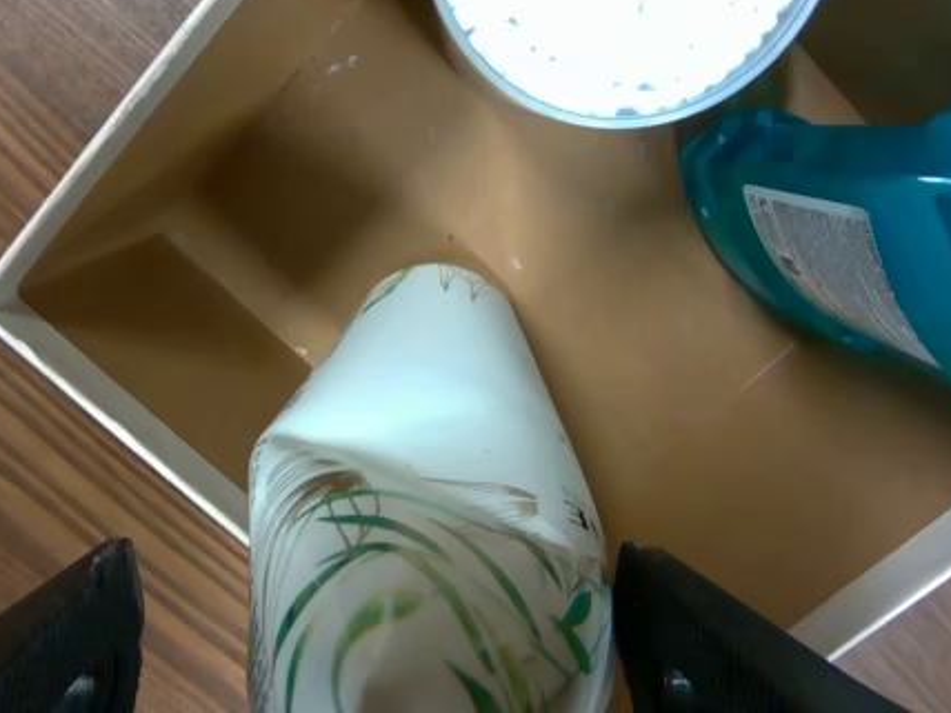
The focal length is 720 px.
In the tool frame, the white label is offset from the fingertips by 9.1cm to the right, 2.2cm up and 7.8cm forward.
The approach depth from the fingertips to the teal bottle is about 4.2cm.
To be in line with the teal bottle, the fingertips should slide 8.7cm to the right.
